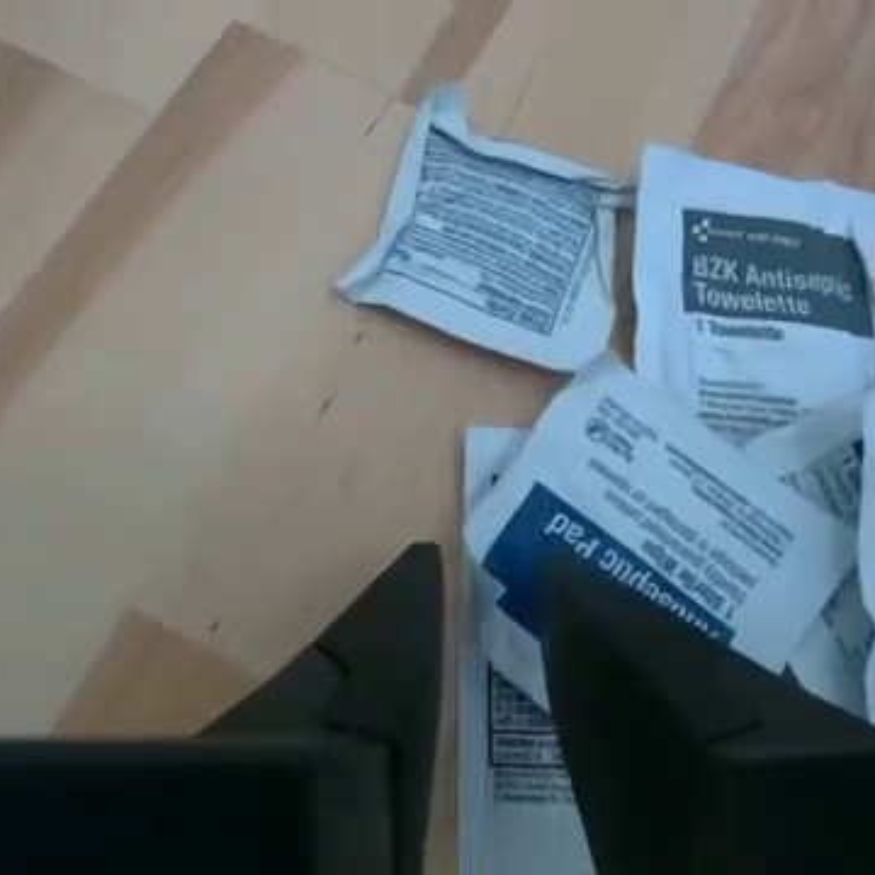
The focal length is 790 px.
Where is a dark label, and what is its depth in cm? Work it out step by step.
Position in the image: (774, 271)
Endpoints: (684, 259), (870, 285)
Size in the image = sqrt((870 - 684)^2 + (285 - 259)^2) = 188 px
Real size: about 3.4 cm
Distance = focal length * real size / size in the image = 790 * 3.4 / 188 = 14.3 cm
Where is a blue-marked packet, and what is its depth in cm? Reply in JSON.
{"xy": [628, 489], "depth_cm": 12.3}
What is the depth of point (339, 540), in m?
0.119
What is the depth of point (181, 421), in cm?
12.3
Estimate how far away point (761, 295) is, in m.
0.136
